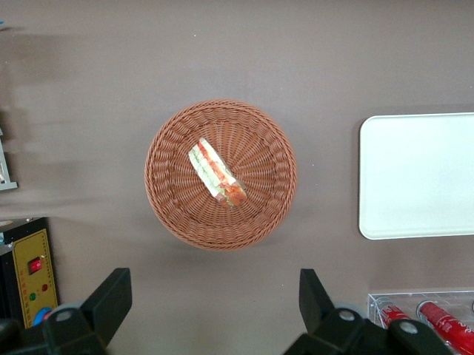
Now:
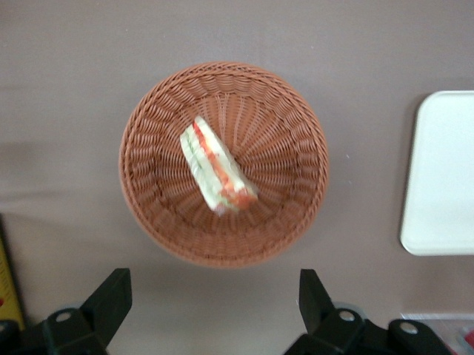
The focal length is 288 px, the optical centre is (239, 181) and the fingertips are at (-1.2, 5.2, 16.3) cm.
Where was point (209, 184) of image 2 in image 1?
[211, 180]
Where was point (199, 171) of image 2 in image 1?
[204, 173]
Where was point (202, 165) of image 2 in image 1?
[205, 169]
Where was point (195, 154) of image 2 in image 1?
[200, 162]
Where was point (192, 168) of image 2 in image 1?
[199, 172]
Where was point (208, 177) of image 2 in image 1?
[210, 176]
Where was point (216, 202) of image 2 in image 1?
[216, 192]
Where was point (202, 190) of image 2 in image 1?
[206, 185]
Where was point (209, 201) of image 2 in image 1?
[211, 191]
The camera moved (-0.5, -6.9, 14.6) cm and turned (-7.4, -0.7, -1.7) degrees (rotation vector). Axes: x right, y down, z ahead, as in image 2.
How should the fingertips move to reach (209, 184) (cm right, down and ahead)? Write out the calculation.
Same point in image 1: (211, 180)
Lens distortion: small
Without the rotation = (211, 180) rotated by (7.4, 0.7, 1.7) degrees = (215, 142)
Parallax in y = 142 - 184 = -42 px
Pixels from centre = 142 - 181 = -39 px
Depth = (focal length · move down - pixels from centre · move ahead) / parallax = (288 · (-6.9) - (-39) · 14.6) / (-42) = (-1987.2 - (-569.4)) / (-42) = -1417.8 / (-42) = 33.8 cm
Right of the camera = (x - centre x) · depth / focal length = (209 - 239) · 33.8 / 288 = -3.5 cm
Down from the camera = (y - centre y) · depth / focal length = (184 - 181) · 33.8 / 288 = 0.4 cm
Offset = (right, down, depth) - fingertips = (-3.5, 0.4, 33.8) - (-1.2, 5.2, 16.3) = (-2.3, -4.8, 17.5) cm
Is that point where the fingertips would close? no
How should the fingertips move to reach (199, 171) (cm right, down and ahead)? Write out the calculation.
Same point in image 1: (204, 173)
Lens distortion: small
Without the rotation = (204, 173) rotated by (7.4, 0.7, 1.7) degrees = (208, 134)
Parallax in y = 134 - 171 = -37 px
Pixels from centre = 134 - 181 = -47 px
Depth = (focal length · move down - pixels from centre · move ahead) / parallax = (288 · (-6.9) - (-47) · 14.6) / (-37) = (-1987.2 - (-686.2)) / (-37) = -1301 / (-37) = 35.2 cm
Right of the camera = (x - centre x) · depth / focal length = (199 - 239) · 35.2 / 288 = -4.9 cm
Down from the camera = (y - centre y) · depth / focal length = (171 - 181) · 35.2 / 288 = -1.2 cm
Offset = (right, down, depth) - fingertips = (-4.9, -1.2, 35.2) - (-1.2, 5.2, 16.3) = (-3.7, -6.4, 18.9) cm
Is that point where the fingertips would close? no
